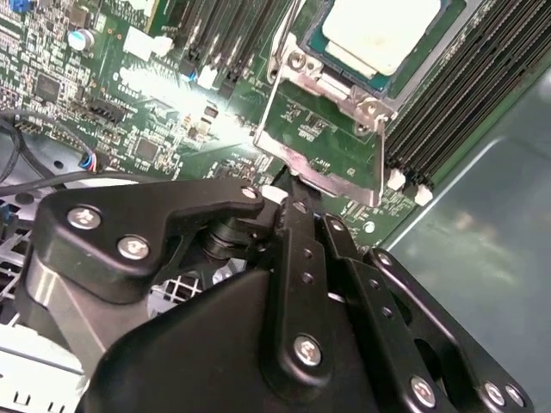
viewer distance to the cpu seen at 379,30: 16 cm
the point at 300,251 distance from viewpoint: 9 cm
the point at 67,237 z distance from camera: 6 cm
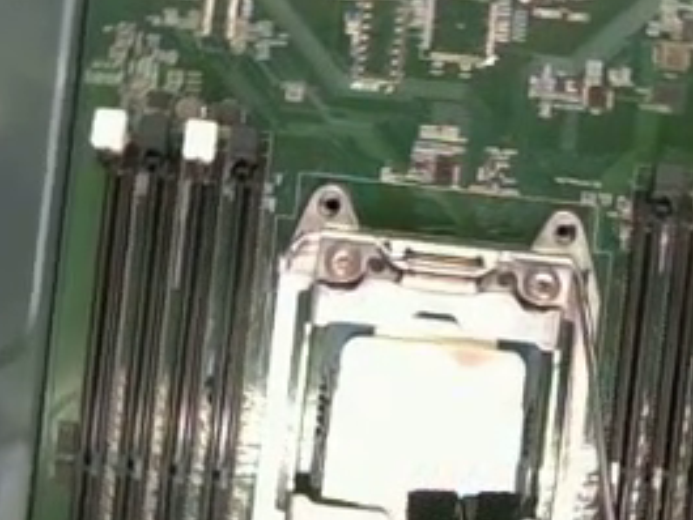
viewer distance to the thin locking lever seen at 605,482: 25 cm
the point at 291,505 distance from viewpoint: 25 cm
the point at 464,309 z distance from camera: 24 cm
